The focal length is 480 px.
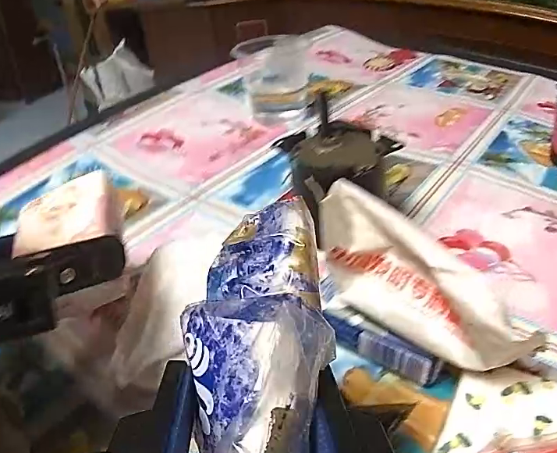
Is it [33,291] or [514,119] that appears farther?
[514,119]

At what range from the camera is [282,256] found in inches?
4.51

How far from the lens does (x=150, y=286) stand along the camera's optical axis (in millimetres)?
255

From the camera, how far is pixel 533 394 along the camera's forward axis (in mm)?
163

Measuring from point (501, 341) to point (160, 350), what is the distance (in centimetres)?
15.9

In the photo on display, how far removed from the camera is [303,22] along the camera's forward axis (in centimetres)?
147.3

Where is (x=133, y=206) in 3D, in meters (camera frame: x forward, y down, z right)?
(0.359, -0.016, -0.111)

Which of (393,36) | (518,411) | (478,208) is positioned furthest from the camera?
(393,36)

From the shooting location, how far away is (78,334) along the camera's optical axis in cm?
25.0

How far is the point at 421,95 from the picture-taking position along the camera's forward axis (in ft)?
1.625

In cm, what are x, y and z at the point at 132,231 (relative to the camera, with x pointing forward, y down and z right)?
(33.3, 0.3, -10.4)

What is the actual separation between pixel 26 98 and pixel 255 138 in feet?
11.678

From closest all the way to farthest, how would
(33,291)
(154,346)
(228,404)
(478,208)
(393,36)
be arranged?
(228,404), (33,291), (154,346), (478,208), (393,36)

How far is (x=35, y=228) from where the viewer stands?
22.6 centimetres

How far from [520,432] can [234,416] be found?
121 mm

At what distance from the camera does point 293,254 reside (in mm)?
115

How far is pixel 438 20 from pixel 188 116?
100.6 centimetres

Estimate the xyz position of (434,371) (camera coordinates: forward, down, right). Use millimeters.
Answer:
(194, 62, 69)

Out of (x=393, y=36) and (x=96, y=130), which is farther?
(x=393, y=36)

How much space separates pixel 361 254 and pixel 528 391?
0.091 m

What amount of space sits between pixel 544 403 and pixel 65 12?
2649 mm

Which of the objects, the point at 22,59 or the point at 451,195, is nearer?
the point at 451,195

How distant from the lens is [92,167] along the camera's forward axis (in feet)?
1.355
